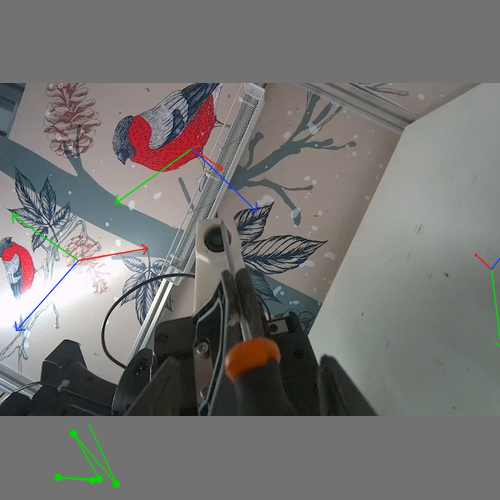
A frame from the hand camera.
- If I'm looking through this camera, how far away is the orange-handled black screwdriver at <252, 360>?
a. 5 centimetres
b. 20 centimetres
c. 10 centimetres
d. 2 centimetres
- c.
